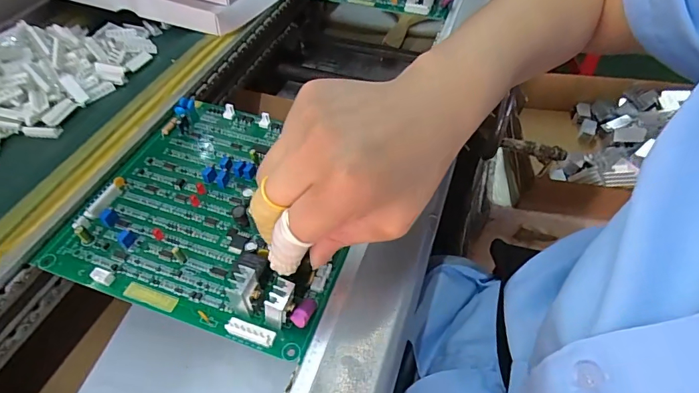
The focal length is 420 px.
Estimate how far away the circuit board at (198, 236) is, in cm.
29.2
